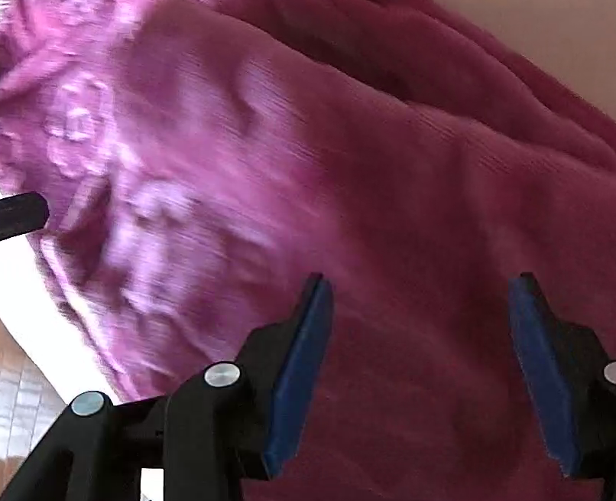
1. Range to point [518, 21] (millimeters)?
186 mm, roughly.
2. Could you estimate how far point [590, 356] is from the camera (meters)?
0.080 m from the camera.
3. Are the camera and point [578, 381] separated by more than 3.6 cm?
yes
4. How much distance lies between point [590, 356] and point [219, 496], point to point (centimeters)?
About 7.2 cm apart.
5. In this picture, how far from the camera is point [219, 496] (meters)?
Close to 0.060 m.
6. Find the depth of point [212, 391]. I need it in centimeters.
The depth is 8.2 cm.
